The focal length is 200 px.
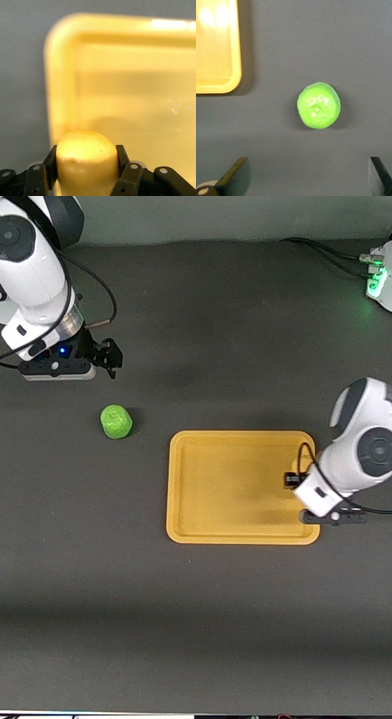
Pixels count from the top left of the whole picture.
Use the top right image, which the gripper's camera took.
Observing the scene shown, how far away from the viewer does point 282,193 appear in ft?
1.35

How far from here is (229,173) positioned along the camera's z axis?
0.13 m

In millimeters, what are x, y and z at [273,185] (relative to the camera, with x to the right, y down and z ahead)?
(-39, 174, 412)

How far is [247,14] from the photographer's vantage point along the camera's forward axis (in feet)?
1.20

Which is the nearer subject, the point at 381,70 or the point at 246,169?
the point at 246,169

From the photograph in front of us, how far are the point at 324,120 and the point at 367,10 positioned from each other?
20.4cm

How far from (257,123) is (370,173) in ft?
0.94

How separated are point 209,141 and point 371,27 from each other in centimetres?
37.3

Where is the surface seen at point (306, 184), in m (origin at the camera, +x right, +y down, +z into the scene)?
(0.025, 0.170, 0.400)

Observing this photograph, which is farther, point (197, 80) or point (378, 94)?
point (197, 80)

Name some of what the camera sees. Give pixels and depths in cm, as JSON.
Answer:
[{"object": "apple", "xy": [318, 105], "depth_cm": 30.8}]

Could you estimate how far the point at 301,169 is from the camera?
1.301ft

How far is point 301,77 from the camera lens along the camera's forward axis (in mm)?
369

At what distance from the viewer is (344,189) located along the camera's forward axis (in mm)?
389

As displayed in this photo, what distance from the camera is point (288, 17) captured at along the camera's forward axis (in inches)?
13.99

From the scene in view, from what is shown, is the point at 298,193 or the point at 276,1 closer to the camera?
the point at 276,1

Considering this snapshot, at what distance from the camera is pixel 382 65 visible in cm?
34.1

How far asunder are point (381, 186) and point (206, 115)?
0.37 meters
